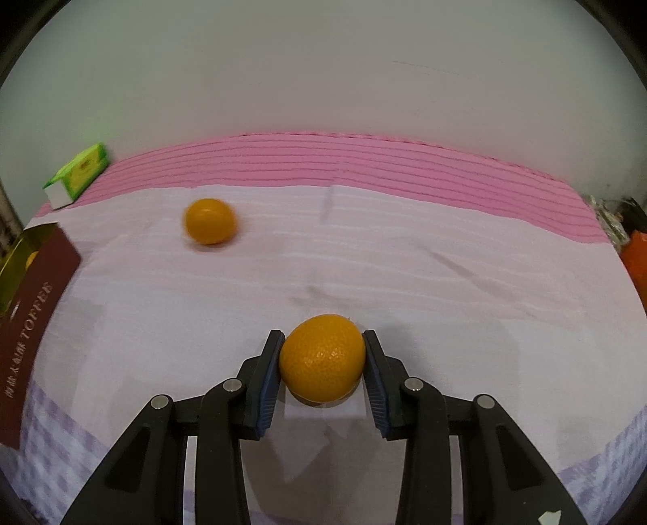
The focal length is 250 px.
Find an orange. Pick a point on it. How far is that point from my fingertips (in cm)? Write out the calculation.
Where the fingertips would meet: at (323, 343), depth ≈ 12.9 cm
Orange: at (322, 356), depth ≈ 9.5 cm
Ahead = object depth − fingertip depth = 9.5 − 12.9 = -3.4 cm
Right of the fingertips ≈ -0.1 cm
Down from the fingertips ≈ -0.4 cm
Distance = √(ahead² + right² + down²) = √((-3.4)² + (-0.1)² + (-0.4)²) = 3.4 cm
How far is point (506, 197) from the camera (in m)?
0.23
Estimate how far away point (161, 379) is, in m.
0.11
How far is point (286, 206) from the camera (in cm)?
20.2
